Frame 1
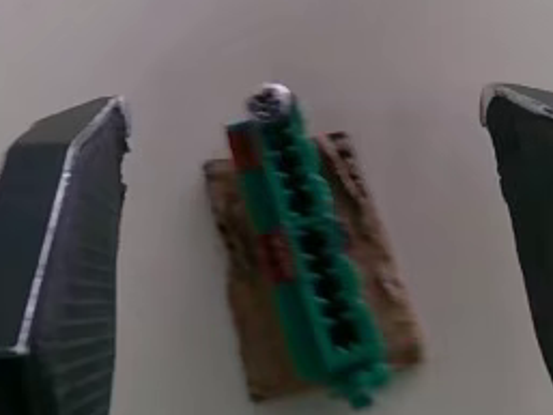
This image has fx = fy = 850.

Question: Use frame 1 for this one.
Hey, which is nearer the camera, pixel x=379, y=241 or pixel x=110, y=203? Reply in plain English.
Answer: The closer one is pixel x=110, y=203.

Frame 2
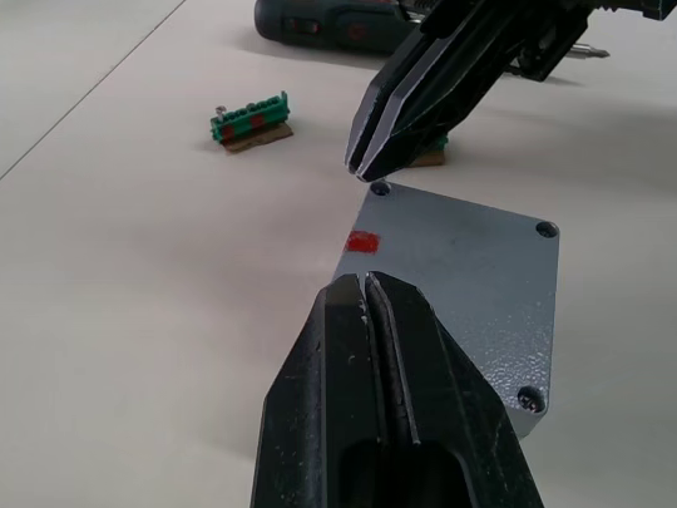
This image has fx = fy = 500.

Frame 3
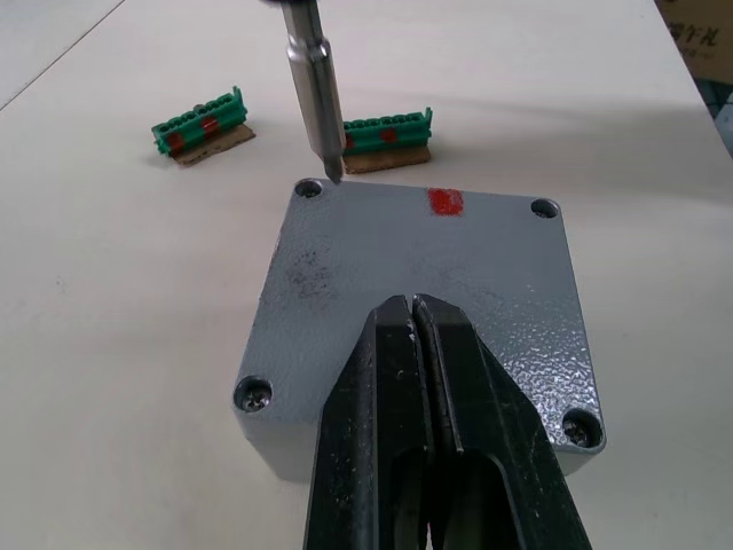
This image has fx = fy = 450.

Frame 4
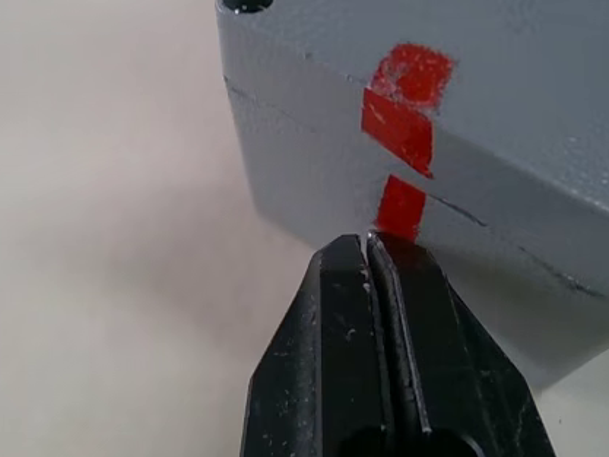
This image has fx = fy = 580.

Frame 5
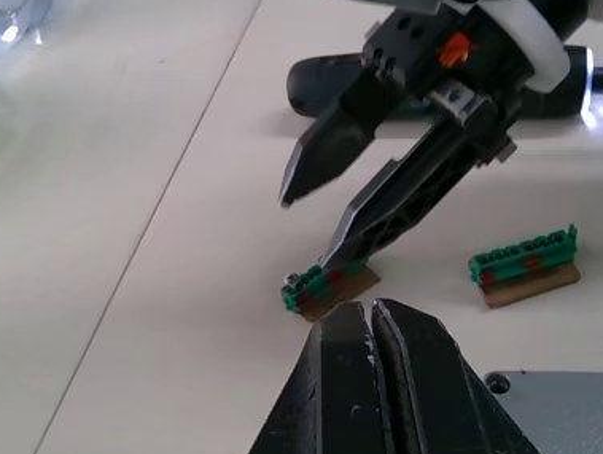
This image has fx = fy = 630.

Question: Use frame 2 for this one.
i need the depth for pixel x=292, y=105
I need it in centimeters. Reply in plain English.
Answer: 30.8cm.

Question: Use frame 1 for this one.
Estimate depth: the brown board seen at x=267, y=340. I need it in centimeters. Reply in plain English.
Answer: About 12.6cm from the camera.

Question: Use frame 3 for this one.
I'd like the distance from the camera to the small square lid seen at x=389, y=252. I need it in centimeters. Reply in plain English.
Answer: Close to 11.6cm.

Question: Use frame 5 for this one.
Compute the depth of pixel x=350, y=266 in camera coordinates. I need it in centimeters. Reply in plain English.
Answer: It's 29.0cm away.

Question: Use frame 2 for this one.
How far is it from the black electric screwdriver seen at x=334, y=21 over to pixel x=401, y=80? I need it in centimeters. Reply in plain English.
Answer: It's about 18.1cm.

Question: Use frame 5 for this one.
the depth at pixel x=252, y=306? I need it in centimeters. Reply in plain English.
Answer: Looks like 30.3cm.

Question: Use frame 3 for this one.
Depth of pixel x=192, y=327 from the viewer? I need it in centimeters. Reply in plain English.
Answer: Approximately 16.2cm.

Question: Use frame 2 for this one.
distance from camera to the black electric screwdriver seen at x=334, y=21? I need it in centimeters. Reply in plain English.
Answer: Estimated at 31.9cm.

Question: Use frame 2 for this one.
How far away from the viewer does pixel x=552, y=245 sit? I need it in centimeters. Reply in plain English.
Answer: The camera is 17.4cm from pixel x=552, y=245.

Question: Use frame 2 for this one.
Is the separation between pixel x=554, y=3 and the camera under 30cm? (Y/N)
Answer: Y

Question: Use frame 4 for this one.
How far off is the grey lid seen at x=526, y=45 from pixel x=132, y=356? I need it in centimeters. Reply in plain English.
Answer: That's roughly 8.8cm.

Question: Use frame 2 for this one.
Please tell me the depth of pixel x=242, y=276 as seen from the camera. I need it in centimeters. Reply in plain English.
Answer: The depth is 22.6cm.

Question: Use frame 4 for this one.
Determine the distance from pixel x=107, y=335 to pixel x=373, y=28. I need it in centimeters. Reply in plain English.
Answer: Estimated: 7.8cm.

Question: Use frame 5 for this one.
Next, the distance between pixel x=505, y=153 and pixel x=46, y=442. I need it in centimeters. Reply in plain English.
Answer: Looks like 23.8cm.

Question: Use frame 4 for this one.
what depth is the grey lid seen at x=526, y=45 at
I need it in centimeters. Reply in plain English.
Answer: About 7.6cm.

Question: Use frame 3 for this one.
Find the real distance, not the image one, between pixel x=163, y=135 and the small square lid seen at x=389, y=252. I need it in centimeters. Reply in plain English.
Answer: Estimated: 14.8cm.

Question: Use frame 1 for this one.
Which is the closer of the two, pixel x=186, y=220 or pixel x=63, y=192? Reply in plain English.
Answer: Pixel x=63, y=192 is the nearer one.

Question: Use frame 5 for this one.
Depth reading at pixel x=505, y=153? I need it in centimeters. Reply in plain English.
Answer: It's 25.9cm away.

